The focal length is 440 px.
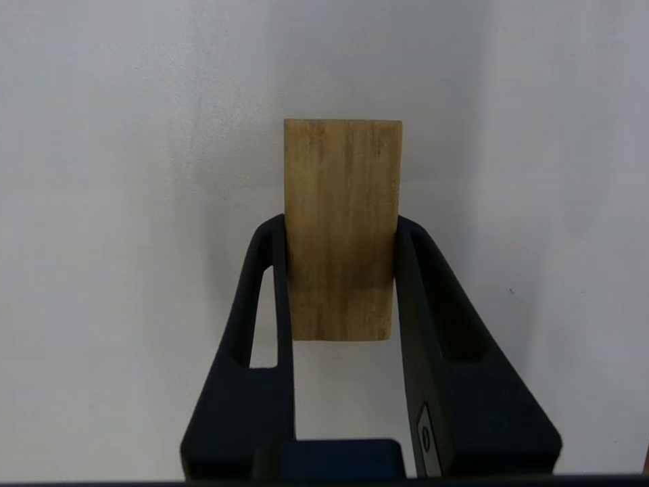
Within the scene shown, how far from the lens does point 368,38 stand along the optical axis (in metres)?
0.124

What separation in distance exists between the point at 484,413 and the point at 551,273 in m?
0.099

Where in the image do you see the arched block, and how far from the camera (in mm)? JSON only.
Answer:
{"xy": [341, 203], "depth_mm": 109}

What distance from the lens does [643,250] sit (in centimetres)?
15.1

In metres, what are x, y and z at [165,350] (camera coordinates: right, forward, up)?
(-0.054, 0.145, -0.036)

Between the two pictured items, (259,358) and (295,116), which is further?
(259,358)

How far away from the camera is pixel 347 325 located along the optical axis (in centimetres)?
11.9

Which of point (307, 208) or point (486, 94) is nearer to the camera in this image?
point (307, 208)

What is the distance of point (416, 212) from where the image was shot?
139mm

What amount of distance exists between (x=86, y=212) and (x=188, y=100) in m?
0.046

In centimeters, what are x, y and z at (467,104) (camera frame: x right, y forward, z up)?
(4.2, 13.1, 4.1)

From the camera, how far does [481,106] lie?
13.2cm

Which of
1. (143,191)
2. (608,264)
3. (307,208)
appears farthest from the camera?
(608,264)

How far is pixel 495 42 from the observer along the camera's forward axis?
0.417 feet

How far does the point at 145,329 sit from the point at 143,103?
0.071 m

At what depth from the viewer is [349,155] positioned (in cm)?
10.5

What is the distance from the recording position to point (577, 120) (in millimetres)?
136

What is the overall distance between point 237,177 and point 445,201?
0.065 metres
